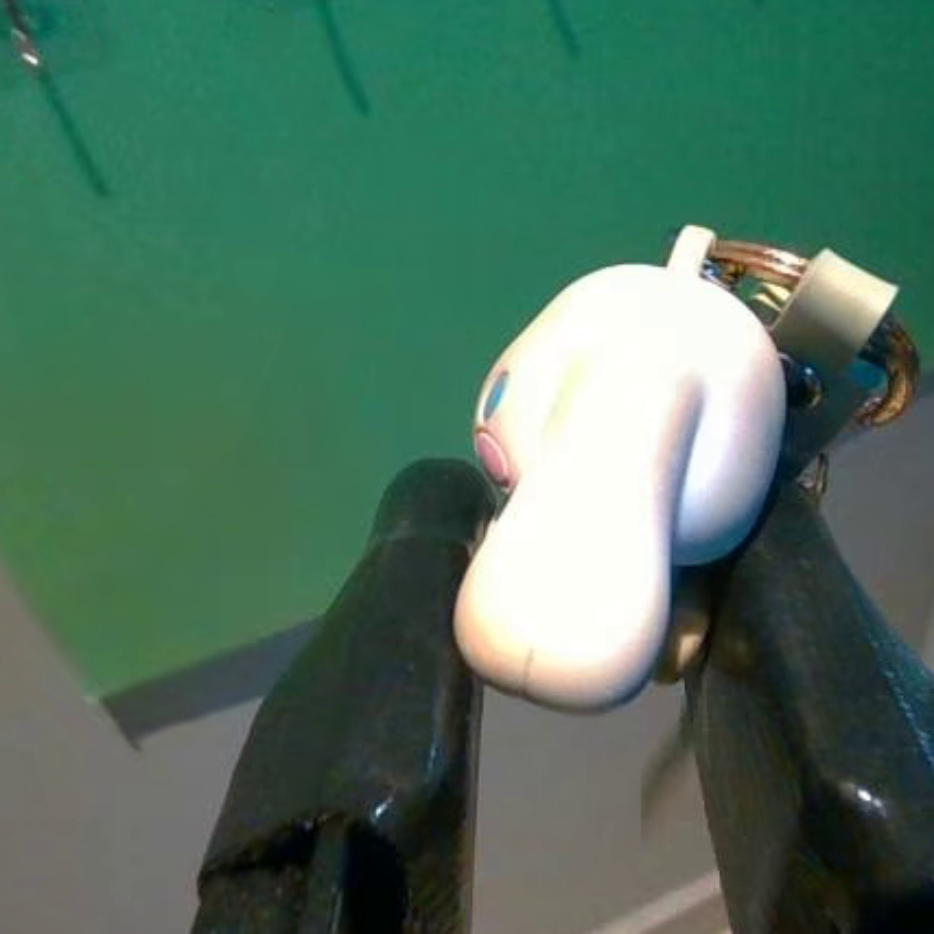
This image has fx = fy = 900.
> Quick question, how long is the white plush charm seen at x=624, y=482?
3.8 cm
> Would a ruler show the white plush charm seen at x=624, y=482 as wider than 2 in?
no
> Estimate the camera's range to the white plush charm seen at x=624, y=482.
6.8 cm
